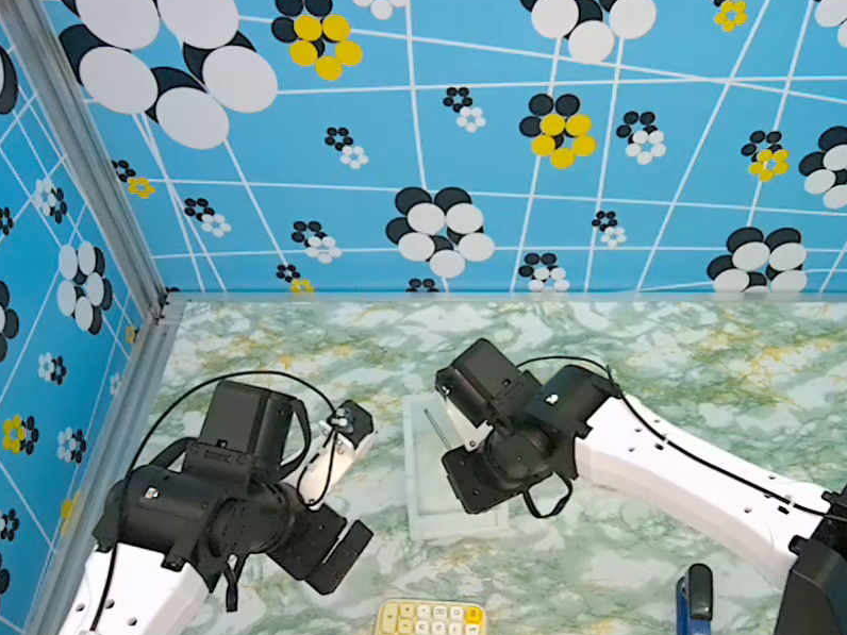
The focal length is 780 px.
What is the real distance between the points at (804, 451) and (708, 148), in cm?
43.0
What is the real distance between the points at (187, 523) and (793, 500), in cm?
39.6
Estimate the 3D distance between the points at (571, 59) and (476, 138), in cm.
16.5
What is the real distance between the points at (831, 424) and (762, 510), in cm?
61.9
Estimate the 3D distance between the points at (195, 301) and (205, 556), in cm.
81.2
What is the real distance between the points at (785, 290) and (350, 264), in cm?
69.7
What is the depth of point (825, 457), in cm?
104.0
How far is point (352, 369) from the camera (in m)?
1.136
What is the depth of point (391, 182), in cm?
110.1
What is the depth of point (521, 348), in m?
1.170
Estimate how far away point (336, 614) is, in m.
0.911
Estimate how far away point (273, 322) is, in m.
1.197
